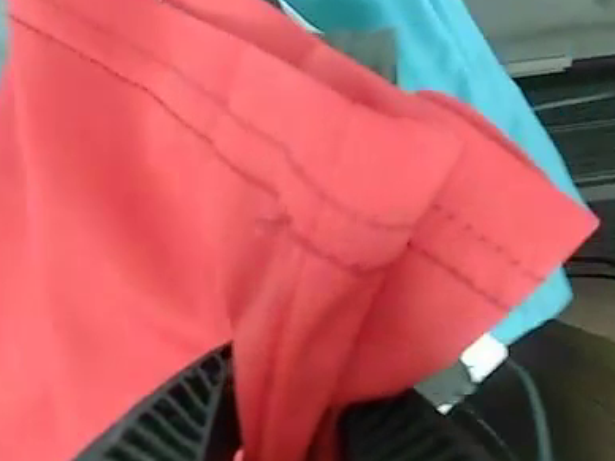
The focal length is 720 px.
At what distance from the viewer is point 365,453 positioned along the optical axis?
99 mm

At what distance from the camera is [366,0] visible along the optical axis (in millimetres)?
229

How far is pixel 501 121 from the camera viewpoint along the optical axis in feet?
0.793

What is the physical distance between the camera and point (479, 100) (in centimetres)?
23.9

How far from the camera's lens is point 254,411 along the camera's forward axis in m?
0.116

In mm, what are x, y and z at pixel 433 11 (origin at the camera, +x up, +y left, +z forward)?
(69, -40, 228)

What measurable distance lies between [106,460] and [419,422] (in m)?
0.043

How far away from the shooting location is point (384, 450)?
0.325 ft

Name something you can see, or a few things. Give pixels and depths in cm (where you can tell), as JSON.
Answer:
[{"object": "red shirt", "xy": [175, 227]}, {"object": "teal shirt", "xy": [435, 13], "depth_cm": 22.9}]

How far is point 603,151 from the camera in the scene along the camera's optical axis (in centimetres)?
111.7

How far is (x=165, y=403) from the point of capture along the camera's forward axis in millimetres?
108

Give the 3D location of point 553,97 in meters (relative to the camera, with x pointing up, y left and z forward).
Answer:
(0.207, -0.384, 1.117)
